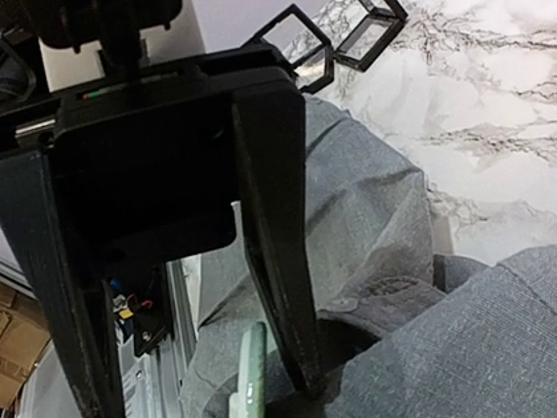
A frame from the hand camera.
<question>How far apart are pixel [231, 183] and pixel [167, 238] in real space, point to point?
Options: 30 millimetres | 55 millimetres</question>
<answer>30 millimetres</answer>
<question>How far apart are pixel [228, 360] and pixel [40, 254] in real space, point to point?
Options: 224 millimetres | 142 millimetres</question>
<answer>224 millimetres</answer>
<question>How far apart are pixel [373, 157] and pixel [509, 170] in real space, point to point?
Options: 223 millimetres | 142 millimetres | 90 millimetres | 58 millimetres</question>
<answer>90 millimetres</answer>
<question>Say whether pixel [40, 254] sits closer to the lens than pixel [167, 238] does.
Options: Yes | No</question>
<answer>Yes</answer>
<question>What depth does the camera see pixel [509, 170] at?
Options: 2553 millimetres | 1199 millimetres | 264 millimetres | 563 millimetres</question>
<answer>264 millimetres</answer>
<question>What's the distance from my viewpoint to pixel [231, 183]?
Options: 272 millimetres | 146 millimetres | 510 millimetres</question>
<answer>146 millimetres</answer>
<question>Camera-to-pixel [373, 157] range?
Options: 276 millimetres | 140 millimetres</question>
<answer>276 millimetres</answer>
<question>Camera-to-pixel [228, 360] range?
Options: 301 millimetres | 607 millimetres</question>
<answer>301 millimetres</answer>
